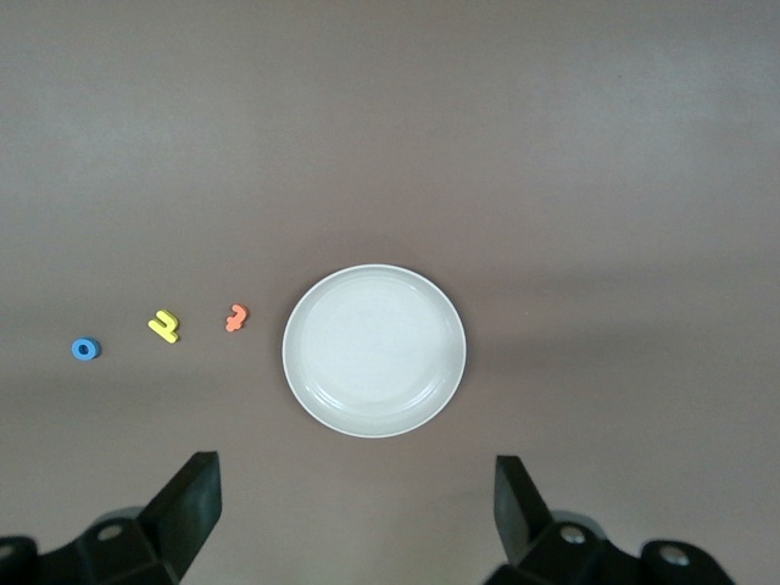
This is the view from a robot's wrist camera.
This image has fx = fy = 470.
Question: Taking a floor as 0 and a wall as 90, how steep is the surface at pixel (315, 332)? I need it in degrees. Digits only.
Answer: 12

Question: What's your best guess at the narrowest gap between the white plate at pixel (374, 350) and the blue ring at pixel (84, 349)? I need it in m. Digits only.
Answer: 0.200

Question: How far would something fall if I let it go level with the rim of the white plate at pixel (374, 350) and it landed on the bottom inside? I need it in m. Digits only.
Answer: 0.018

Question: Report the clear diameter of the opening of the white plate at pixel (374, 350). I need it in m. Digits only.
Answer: 0.187

